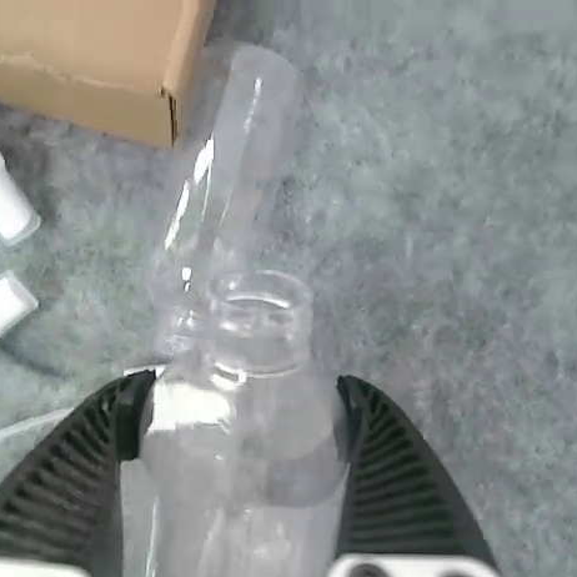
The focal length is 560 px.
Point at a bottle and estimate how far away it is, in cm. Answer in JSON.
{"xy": [226, 171], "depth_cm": 23.4}
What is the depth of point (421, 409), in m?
0.231
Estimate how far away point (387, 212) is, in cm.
24.0
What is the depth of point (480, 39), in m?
0.254
